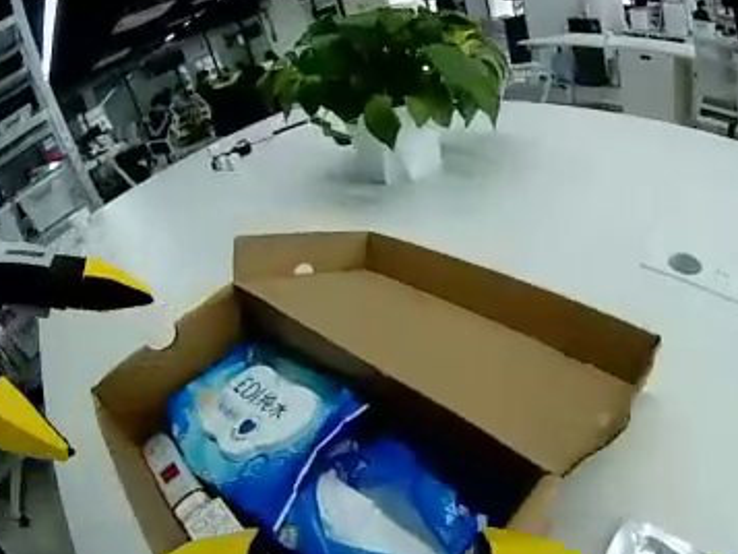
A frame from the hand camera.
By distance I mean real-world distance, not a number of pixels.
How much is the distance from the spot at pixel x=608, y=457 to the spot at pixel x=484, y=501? 0.107m.
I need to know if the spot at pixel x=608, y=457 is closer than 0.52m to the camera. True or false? True.
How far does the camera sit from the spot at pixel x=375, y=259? 0.441m.
